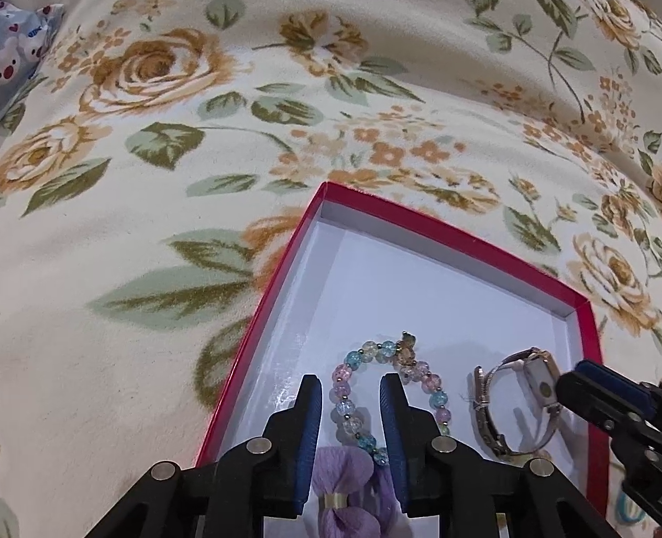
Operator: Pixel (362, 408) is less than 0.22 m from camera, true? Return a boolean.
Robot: True
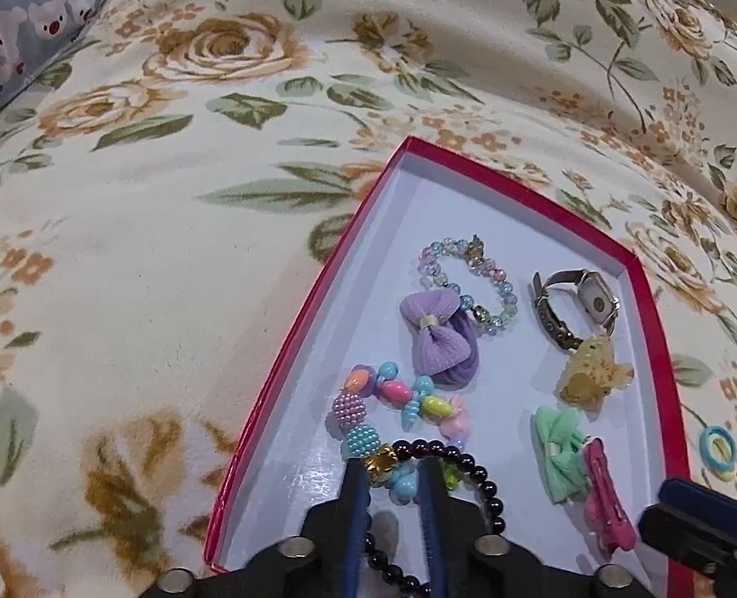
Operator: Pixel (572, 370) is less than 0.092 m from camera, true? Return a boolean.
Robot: False
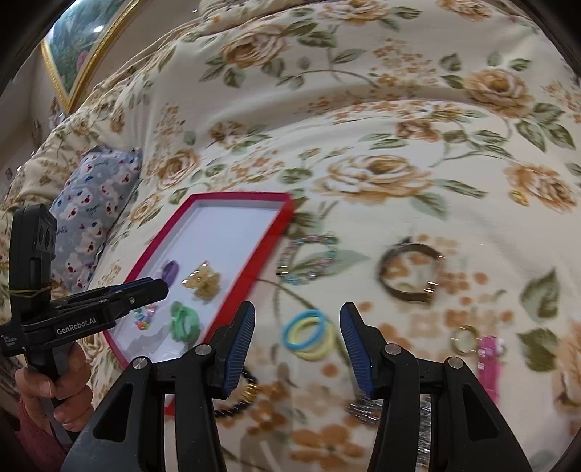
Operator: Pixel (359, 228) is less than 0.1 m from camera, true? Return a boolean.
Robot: False
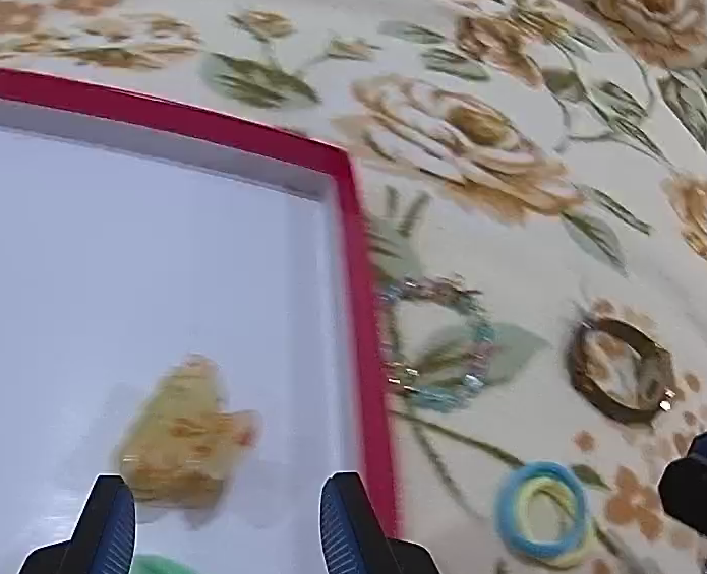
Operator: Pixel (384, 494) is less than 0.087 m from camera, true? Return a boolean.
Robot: False
